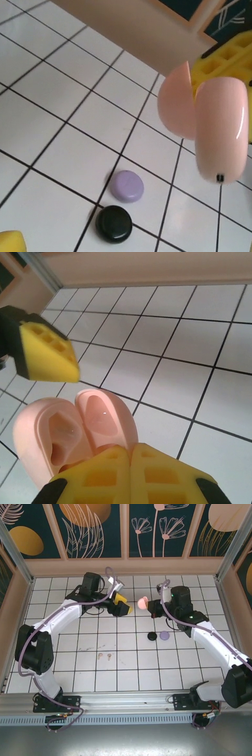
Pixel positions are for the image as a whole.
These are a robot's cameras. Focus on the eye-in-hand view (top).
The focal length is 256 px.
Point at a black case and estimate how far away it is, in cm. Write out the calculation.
Pixel: (114, 223)
Opposite edges: (100, 211), (127, 238)
Apparent size = √((127 - 100)² + (238 - 211)²) = 38 px
Actual size ≈ 4.9 cm
Distance = focal length × actual size / apparent size = 256 × 4.9 / 38 = 33.0 cm
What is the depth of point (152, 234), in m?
0.357
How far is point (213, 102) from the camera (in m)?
0.096
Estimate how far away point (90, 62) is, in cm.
51.4
